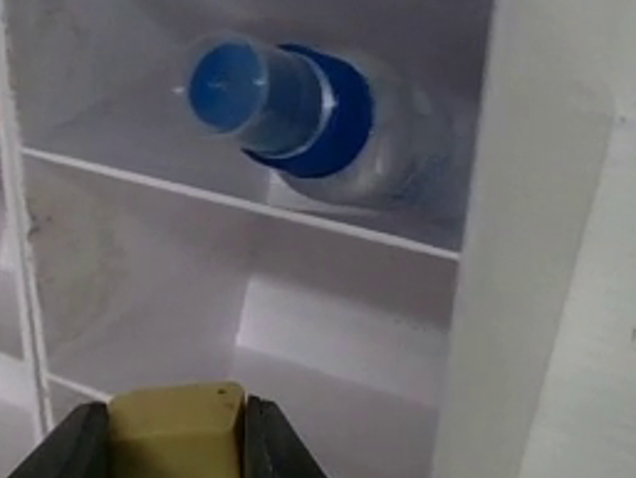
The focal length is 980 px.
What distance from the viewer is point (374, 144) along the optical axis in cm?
18.4

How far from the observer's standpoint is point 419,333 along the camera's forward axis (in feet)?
0.897

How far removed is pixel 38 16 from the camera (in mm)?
189

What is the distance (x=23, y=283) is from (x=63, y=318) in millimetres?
14

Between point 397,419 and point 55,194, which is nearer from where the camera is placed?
point 55,194

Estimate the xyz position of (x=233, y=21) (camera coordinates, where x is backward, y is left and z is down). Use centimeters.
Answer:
(-21.9, 1.9, -4.8)

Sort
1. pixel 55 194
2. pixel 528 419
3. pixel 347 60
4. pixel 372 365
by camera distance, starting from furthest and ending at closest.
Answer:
1. pixel 372 365
2. pixel 528 419
3. pixel 55 194
4. pixel 347 60

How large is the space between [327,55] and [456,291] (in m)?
0.049

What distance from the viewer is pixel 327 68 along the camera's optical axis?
17.3 centimetres

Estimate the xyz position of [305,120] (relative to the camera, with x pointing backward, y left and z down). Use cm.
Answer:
(-16.5, 0.2, -2.0)

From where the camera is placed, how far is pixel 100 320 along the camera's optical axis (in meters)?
0.230

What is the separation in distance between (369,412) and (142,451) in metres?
0.146

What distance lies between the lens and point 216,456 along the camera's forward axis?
13.9cm

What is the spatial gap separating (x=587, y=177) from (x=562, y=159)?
0.111 ft

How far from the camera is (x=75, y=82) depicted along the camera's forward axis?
20.3 cm

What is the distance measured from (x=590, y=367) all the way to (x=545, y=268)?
5.1 centimetres

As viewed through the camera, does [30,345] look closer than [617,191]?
Yes

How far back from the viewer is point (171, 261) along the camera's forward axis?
0.253 m

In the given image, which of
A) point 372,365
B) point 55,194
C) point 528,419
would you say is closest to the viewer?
point 55,194

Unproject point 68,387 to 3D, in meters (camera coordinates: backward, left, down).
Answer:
(-0.221, 0.058, 0.035)

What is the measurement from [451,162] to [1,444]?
0.173 meters

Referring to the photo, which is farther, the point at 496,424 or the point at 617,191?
the point at 617,191

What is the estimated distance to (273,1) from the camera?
0.196m
